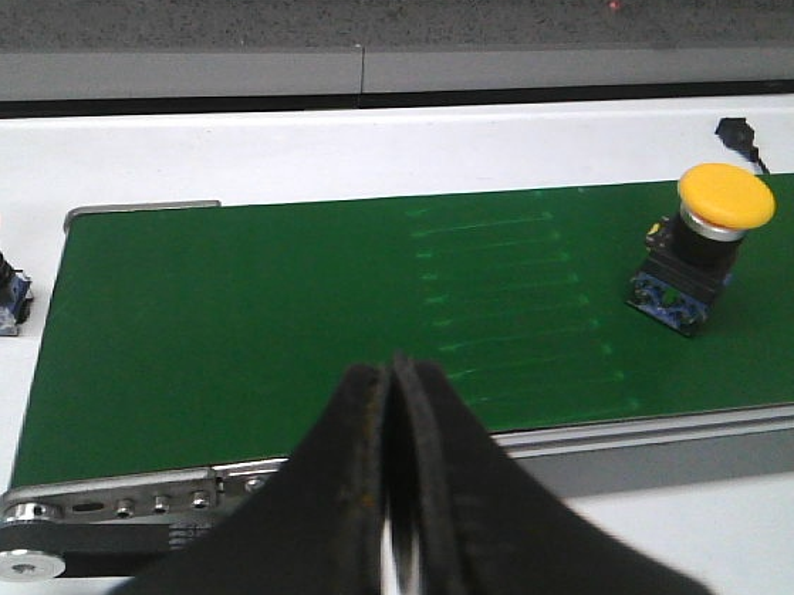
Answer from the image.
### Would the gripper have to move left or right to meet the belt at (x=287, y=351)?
left

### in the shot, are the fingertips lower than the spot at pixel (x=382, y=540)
no

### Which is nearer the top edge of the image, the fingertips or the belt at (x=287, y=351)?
the belt at (x=287, y=351)

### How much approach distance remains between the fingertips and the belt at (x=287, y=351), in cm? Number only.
18.4

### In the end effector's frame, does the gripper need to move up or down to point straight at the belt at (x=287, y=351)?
down

